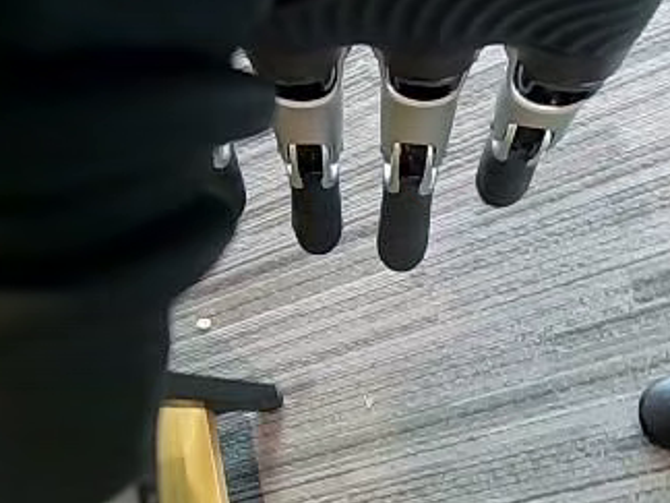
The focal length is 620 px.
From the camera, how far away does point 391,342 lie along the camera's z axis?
1.978 feet

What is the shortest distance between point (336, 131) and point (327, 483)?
1.712 feet

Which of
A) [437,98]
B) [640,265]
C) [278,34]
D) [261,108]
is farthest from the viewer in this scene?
[640,265]

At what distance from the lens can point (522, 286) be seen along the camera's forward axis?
0.56 meters

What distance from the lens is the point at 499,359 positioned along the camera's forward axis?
559 millimetres

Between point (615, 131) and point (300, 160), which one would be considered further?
point (615, 131)

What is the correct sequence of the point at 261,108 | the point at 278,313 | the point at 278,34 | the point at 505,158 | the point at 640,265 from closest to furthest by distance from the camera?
the point at 261,108 < the point at 278,34 < the point at 505,158 < the point at 640,265 < the point at 278,313

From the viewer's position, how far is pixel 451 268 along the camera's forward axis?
593mm

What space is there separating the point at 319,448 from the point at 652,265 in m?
0.35

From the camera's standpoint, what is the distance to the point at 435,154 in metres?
0.17

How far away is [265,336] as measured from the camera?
66.0 cm

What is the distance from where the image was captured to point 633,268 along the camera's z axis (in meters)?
0.53

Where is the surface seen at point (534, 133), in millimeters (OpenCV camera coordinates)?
(48, -28, 149)

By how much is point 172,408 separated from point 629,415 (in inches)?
15.32

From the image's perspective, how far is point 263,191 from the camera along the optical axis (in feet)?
2.28

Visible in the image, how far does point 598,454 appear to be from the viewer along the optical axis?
51.1 centimetres

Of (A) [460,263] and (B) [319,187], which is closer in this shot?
(B) [319,187]

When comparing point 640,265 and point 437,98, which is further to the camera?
point 640,265

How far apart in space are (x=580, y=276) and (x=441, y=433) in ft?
0.62

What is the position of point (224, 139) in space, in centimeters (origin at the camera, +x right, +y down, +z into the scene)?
(-1.0, -1.0, 5.5)

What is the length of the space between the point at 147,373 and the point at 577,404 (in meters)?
0.53

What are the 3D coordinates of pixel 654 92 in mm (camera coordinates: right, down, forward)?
(286, -143, 551)

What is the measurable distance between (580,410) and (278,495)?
0.996 feet
